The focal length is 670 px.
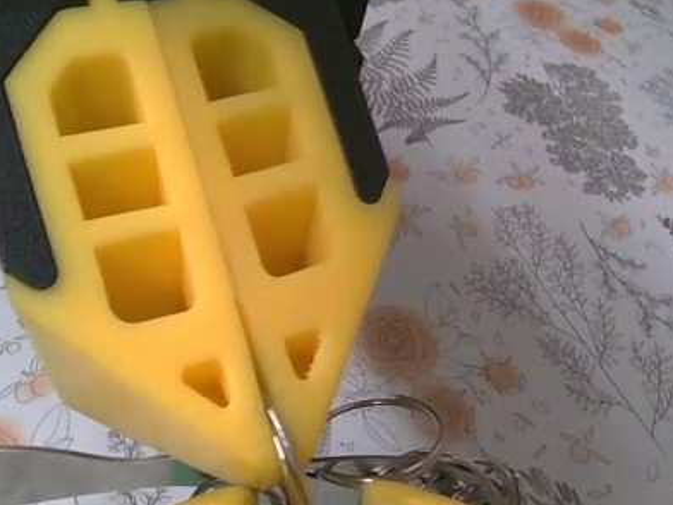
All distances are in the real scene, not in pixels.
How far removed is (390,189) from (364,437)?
228mm

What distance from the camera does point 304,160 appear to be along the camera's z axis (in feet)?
0.291

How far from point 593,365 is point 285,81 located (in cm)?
29.5

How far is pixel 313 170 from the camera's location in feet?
0.291

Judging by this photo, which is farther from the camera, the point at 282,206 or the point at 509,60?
the point at 509,60

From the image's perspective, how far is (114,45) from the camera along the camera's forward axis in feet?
0.274

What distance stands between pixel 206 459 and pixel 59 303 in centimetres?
2.8

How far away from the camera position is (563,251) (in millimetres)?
383

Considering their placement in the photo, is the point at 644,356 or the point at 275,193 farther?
the point at 644,356

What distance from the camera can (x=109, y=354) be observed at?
76 mm

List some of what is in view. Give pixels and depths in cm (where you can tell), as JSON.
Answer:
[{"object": "thin metal keyring", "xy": [285, 486]}, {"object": "floral table", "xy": [608, 277], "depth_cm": 37.6}]

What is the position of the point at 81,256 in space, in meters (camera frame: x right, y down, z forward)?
(-0.030, 0.000, 0.077)

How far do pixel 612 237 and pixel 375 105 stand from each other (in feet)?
0.543

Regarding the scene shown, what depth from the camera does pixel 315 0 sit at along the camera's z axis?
0.310 ft

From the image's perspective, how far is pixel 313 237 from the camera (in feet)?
0.305

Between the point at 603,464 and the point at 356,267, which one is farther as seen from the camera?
the point at 603,464

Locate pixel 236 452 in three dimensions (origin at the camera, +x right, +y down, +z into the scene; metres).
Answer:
(-0.012, 0.024, 0.079)

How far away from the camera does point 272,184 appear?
87 millimetres
